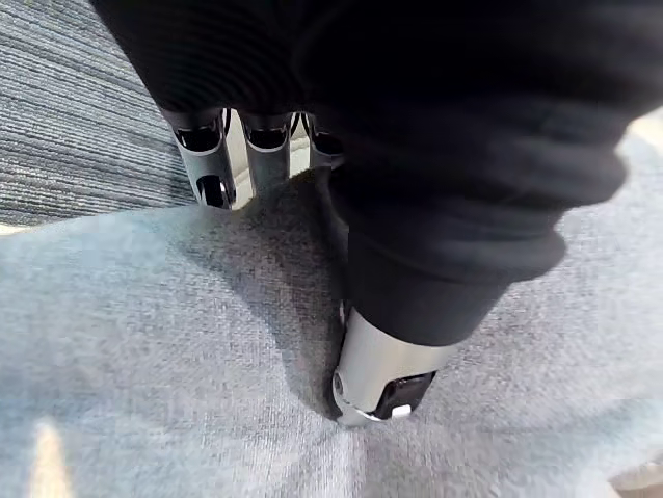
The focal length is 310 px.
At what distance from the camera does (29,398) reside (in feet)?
0.355

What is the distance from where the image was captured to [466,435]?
0.094m

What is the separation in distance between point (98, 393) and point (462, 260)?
123 millimetres

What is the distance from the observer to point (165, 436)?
10.0 centimetres

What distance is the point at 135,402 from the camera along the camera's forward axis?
4.09 inches

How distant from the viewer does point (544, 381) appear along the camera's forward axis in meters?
0.092

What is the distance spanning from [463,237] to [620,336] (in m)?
0.078

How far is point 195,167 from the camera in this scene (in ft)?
0.374

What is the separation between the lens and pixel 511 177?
5.2 centimetres

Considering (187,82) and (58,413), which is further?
(58,413)

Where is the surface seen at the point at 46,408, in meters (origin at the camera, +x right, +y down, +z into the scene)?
(-0.098, 0.055, 0.108)

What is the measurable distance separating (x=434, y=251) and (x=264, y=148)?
0.085 metres

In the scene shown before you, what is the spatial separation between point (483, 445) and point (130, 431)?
0.112 meters

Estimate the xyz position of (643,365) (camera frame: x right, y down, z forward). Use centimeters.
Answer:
(9.8, 3.7, 9.4)

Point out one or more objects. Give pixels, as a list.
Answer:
- cushion fabric (134,343)

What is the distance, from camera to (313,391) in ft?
0.330

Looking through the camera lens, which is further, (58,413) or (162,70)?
(58,413)
